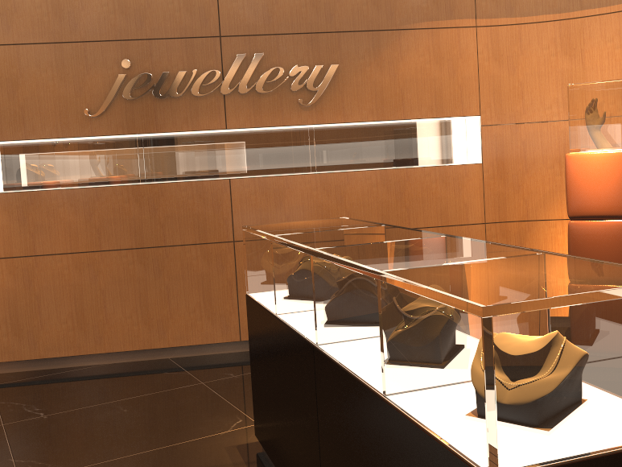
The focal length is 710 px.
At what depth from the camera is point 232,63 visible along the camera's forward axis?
5.73 m

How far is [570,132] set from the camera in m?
5.18

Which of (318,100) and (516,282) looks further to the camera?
(318,100)

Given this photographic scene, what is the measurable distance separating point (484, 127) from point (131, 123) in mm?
2926

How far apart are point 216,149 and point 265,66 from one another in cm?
78

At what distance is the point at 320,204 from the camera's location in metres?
5.92

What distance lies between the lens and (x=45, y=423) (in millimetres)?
4573

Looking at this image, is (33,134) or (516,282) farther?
(33,134)

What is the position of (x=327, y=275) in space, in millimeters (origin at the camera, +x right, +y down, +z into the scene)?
(57, 149, 2538)

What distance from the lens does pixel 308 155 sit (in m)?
5.88

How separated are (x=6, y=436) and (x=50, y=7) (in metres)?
3.21

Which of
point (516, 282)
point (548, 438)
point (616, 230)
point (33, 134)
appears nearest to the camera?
point (548, 438)

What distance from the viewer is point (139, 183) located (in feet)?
18.8

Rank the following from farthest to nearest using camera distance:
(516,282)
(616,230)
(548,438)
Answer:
1. (616,230)
2. (516,282)
3. (548,438)

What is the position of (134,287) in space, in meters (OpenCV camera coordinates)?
(-1.43, 0.44, 5.81)

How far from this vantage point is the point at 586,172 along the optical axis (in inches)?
202

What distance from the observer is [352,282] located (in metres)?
2.29

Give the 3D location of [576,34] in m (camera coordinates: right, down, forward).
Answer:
(2.19, -1.64, 5.81)

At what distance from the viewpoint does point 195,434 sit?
4238 millimetres

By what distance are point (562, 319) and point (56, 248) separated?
192 inches

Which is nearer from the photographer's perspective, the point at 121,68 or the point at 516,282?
the point at 516,282

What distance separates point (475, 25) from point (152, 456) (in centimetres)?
422

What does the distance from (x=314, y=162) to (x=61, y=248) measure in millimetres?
2145
